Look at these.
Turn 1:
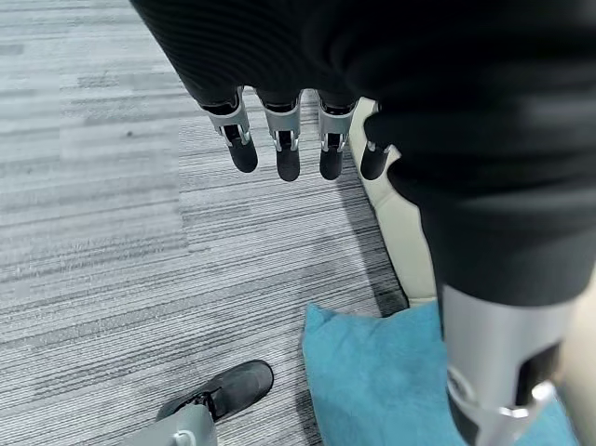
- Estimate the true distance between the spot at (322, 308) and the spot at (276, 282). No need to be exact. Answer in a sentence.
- Between the spot at (322, 308) and the spot at (276, 282), the distance is 10 cm.
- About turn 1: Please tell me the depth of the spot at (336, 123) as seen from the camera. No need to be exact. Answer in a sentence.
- By my estimate, the spot at (336, 123) is 16 cm from the camera.
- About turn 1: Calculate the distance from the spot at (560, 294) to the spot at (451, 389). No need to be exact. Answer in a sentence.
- A string stretched from the spot at (560, 294) to the spot at (451, 389) would measure 4 cm.
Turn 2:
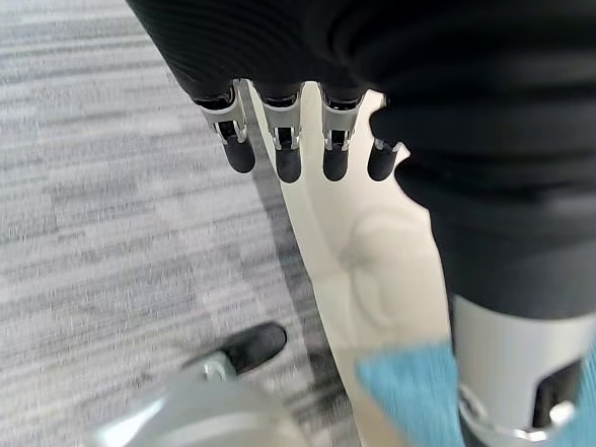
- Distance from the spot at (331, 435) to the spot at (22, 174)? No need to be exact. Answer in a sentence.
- Measured in 3D, the distance from the spot at (22, 174) to the spot at (331, 435) is 70 cm.
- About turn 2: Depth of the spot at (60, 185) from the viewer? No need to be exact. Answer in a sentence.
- By my estimate, the spot at (60, 185) is 57 cm from the camera.
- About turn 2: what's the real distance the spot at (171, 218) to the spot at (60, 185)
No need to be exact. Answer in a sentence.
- The real-world distance between the spot at (171, 218) and the spot at (60, 185) is approximately 19 cm.
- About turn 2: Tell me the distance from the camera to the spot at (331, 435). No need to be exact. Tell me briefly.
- The spot at (331, 435) sits 53 cm from the camera.
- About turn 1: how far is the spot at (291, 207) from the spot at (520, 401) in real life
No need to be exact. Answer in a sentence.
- In the real scene, the spot at (520, 401) and the spot at (291, 207) are separated by 58 cm, point to point.
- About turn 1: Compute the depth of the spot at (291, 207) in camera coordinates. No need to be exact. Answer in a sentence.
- The camera is separated from the spot at (291, 207) by 63 cm.
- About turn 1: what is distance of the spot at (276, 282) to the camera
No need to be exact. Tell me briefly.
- The depth of the spot at (276, 282) is 58 cm.
